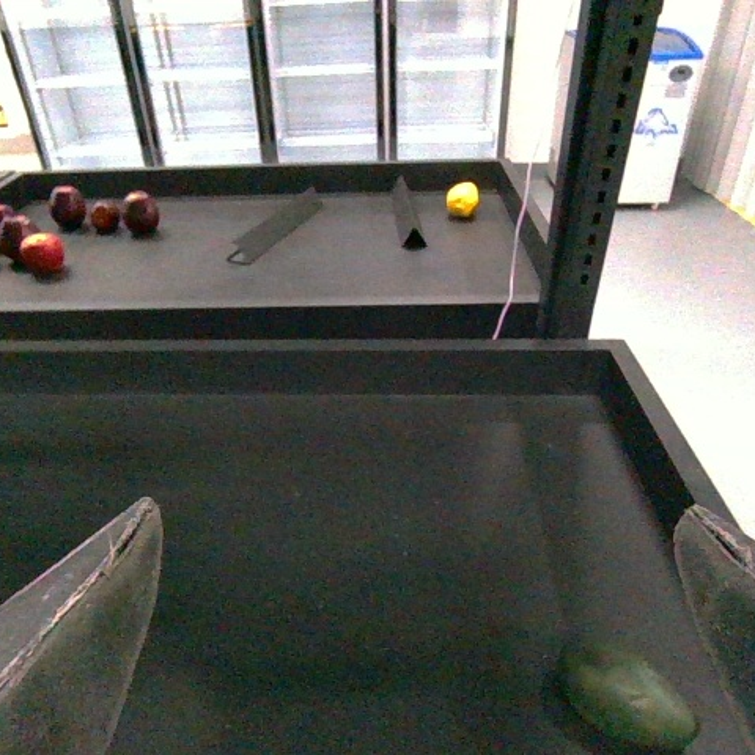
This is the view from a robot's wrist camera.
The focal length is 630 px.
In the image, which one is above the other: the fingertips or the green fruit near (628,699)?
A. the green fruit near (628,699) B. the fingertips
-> B
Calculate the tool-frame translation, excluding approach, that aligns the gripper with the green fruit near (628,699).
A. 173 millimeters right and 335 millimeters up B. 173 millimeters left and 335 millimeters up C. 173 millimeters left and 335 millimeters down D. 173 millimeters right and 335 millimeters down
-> D
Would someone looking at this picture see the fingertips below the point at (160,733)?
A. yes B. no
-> B
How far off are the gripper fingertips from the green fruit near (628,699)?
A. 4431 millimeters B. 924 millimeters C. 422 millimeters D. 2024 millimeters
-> C
